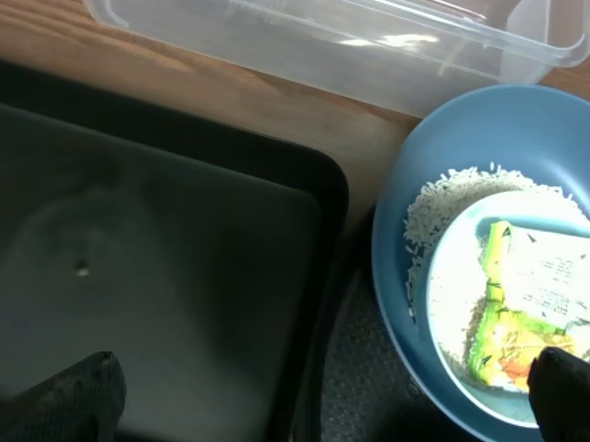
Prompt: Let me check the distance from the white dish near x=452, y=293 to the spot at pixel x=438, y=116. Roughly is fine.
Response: 10 centimetres.

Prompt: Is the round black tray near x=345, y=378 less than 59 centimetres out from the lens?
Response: Yes.

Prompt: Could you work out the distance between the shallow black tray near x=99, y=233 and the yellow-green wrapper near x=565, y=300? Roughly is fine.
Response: 26 centimetres.

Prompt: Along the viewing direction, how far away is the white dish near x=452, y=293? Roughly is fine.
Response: 24 centimetres.

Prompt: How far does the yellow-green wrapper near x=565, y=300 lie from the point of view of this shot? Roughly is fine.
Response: 22 centimetres.

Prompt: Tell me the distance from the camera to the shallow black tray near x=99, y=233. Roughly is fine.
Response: 27 centimetres.

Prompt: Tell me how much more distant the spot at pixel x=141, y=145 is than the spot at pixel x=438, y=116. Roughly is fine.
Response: 5 centimetres.

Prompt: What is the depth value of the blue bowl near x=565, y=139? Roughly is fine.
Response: 26 centimetres.

